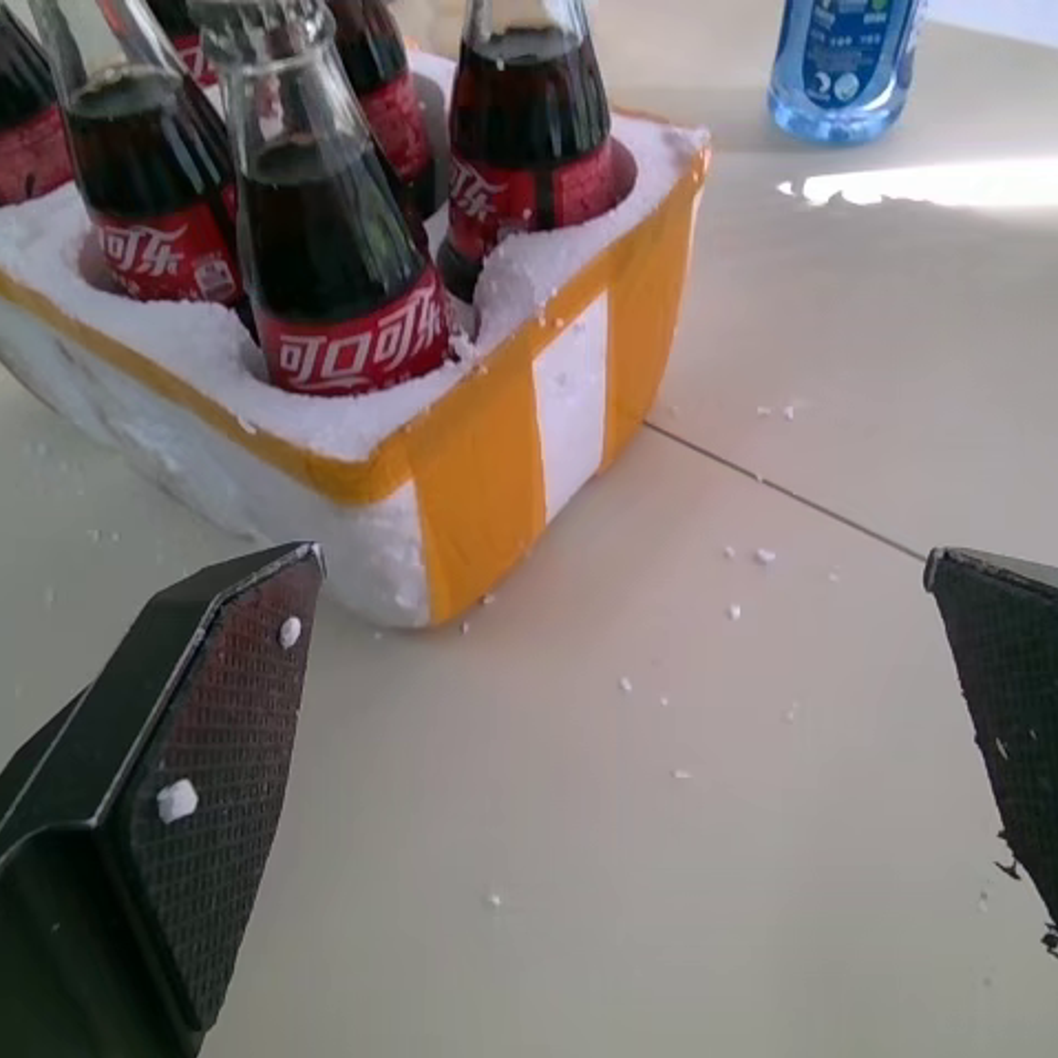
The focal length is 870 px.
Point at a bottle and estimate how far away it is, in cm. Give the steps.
Location: (842, 78)
Endpoints: (778, 54), (910, 78)
Size in the image = sqrt((910 - 778)^2 + (78 - 54)^2) = 134 px
True size ≈ 6.8 cm
Distance from the camera = focal length * true size / size in the image = 870 * 6.8 / 134 = 44.1 cm
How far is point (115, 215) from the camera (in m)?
0.235
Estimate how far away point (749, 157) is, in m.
0.453
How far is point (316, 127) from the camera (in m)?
0.185
